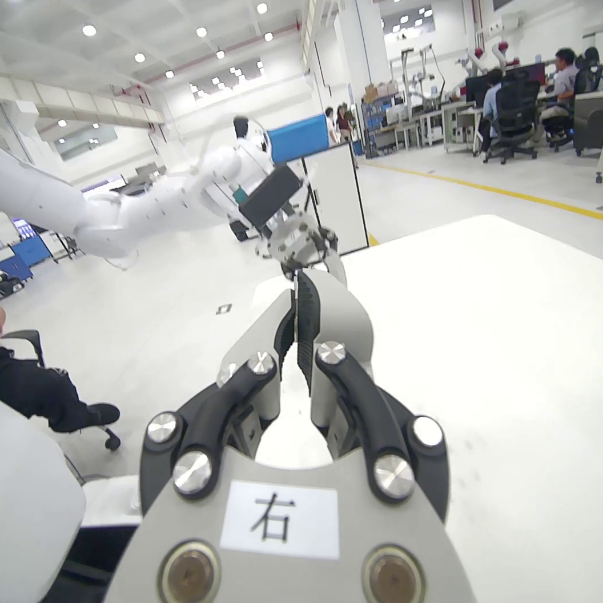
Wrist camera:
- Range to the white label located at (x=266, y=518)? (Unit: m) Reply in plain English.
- The range from the camera to the white label located at (x=266, y=518) is 0.054 m.
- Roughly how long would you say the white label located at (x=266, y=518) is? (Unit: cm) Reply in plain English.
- At full length, the white label located at (x=266, y=518) measures close to 2.3 cm.
